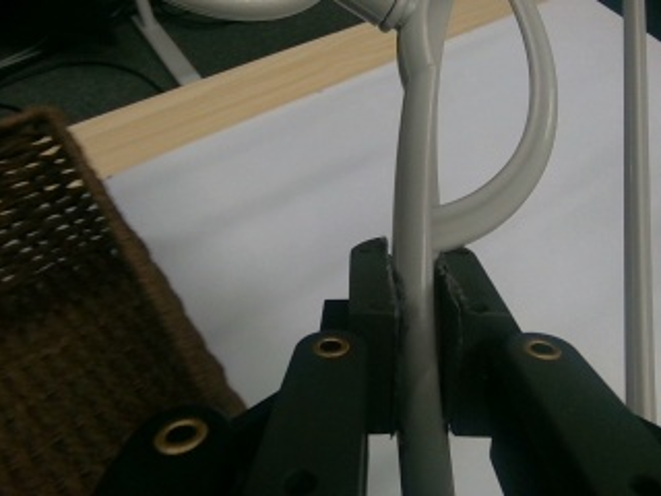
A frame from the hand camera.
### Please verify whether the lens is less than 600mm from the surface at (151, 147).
yes

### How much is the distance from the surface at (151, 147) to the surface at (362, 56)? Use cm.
24.4

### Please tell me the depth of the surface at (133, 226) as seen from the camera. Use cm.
35.3

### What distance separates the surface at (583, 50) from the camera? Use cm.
48.1

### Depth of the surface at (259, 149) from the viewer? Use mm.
395

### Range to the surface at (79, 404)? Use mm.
277

